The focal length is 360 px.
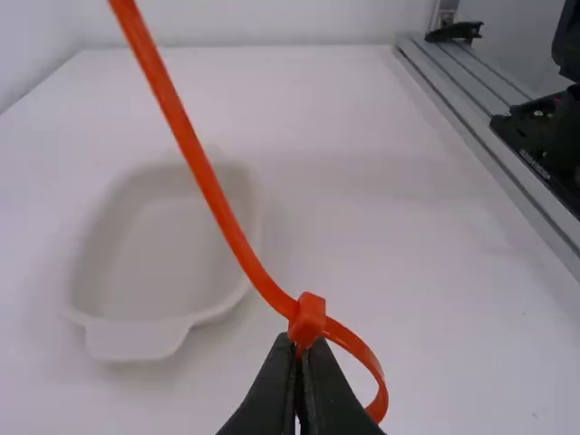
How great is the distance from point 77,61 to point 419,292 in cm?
77.0

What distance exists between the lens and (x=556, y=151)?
0.33 metres

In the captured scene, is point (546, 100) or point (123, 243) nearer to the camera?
point (123, 243)

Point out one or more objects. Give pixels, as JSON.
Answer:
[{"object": "cable tie", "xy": [207, 190]}]

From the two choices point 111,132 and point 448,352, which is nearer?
point 448,352

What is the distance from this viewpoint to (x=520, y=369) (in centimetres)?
24.2

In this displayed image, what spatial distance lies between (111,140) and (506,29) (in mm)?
802

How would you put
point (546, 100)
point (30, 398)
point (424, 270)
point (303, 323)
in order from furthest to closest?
point (546, 100) → point (424, 270) → point (30, 398) → point (303, 323)

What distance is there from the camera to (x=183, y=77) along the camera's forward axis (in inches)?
24.95

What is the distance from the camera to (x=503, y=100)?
49.2cm

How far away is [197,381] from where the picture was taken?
23.3cm

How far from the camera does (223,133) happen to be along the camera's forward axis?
18.94 inches

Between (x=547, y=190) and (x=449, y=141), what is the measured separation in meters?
0.16

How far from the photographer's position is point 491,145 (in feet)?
1.39

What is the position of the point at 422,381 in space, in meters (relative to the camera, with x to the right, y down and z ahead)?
(0.084, 0.108, 0.235)

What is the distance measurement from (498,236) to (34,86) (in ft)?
2.52

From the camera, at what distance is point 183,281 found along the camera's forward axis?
29.2 centimetres

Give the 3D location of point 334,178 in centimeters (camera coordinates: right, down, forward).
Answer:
(4.2, -4.9, 40.7)
